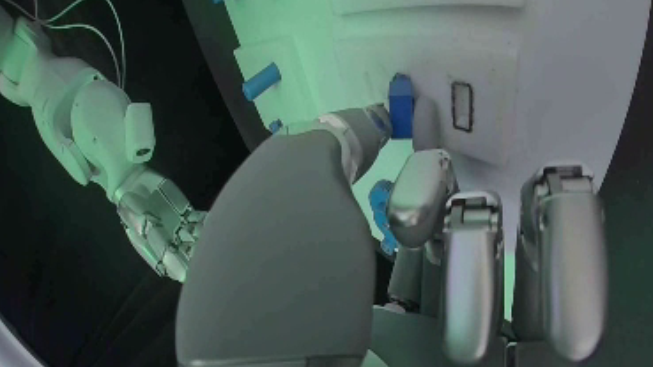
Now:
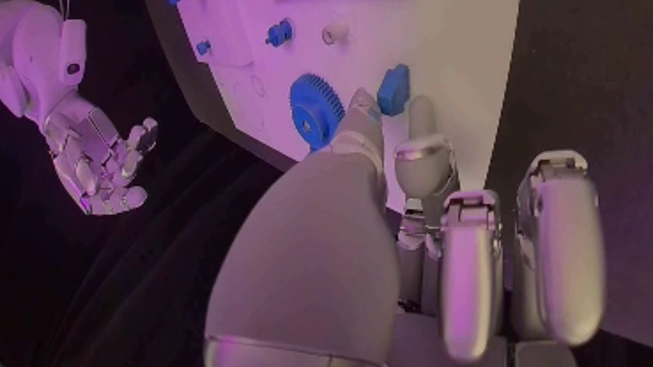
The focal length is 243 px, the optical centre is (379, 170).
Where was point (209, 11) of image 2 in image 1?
[284, 101]
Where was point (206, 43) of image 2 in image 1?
[278, 122]
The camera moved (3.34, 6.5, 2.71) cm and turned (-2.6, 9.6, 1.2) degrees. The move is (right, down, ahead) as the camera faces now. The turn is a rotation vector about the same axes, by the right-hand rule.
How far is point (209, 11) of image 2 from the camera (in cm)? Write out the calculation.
Same point in image 1: (284, 101)
Lens distortion: too large to triangulate
Estimated depth ≈ 20.3 cm
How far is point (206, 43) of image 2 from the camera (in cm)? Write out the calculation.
Same point in image 1: (278, 122)
Lens distortion: too large to triangulate
Estimated depth ≈ 23.4 cm
